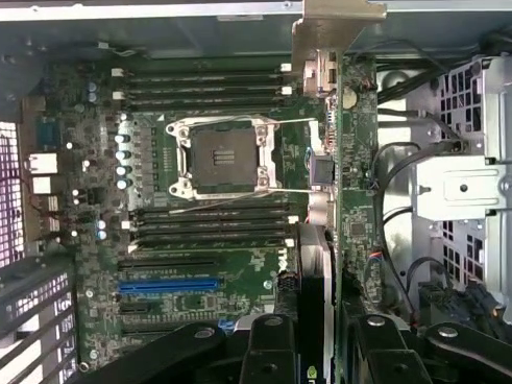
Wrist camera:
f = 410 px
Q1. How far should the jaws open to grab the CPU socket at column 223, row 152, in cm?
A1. 8.5

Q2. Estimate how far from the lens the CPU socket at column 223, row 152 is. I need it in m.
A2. 0.375

